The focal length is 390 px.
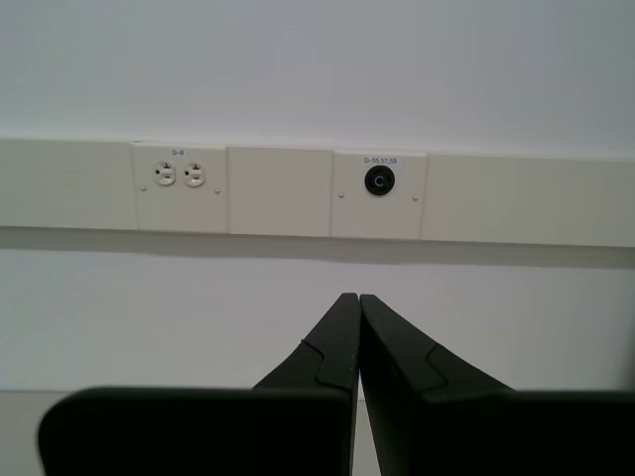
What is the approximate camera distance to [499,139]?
1.654 ft

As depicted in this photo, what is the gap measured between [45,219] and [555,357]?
766 mm

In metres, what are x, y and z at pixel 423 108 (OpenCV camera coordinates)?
(0.124, -0.169, 0.491)

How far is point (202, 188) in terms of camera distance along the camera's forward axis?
18.92 inches

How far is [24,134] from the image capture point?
48.4cm

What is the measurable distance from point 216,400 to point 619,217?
0.629 meters

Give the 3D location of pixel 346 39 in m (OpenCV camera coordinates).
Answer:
(0.025, -0.245, 0.465)

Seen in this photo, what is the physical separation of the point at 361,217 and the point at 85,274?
0.397 metres

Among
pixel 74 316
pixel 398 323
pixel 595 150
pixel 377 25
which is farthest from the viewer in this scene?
pixel 74 316

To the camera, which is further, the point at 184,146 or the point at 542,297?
the point at 542,297

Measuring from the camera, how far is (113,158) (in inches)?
18.36

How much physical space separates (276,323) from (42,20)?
18.93 inches

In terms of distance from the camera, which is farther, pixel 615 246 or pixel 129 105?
pixel 615 246

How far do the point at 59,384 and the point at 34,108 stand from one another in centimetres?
41.0

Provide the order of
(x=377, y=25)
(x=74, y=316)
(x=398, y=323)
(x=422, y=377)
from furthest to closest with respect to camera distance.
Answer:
(x=74, y=316) > (x=377, y=25) > (x=398, y=323) > (x=422, y=377)

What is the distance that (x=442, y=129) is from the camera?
0.499 metres

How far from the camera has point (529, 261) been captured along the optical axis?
560 millimetres

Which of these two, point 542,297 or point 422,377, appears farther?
point 542,297

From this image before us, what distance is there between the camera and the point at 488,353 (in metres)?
0.607

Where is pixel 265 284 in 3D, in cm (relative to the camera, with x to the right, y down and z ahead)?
(-8.7, 6.2, 55.6)

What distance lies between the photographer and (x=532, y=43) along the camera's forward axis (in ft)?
1.554

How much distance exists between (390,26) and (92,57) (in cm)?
36.2

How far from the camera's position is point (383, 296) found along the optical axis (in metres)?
0.570
